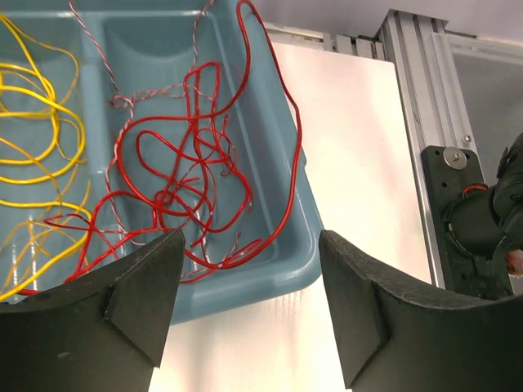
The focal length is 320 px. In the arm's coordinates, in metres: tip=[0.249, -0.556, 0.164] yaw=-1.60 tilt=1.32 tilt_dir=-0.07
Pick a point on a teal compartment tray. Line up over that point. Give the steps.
Teal compartment tray: at (144, 37)
Where the gripper would land: (239, 264)
Error right in the picture: about -0.098 m
Error up in the picture: about 0.226 m
Picture right, in the arm's axes = (cos(yaw), sin(yaw)) = (cos(-1.60), sin(-1.60)) = (-0.029, -1.000)
Picture up, in the arm's axes = (-sin(yaw), cos(yaw)) = (1.000, -0.029)
Move = error right * picture right + error up * picture up = -0.098 * (-0.029, -1.000) + 0.226 * (1.000, -0.029) = (0.229, 0.091) m
Target = tip + move = (0.249, -0.556) + (0.229, 0.091) = (0.478, -0.465) m
Length of the move = sqrt(0.229^2 + 0.091^2) = 0.246 m
Lined up to begin with (within 0.02 m)? 0.246 >= 0.02, so no
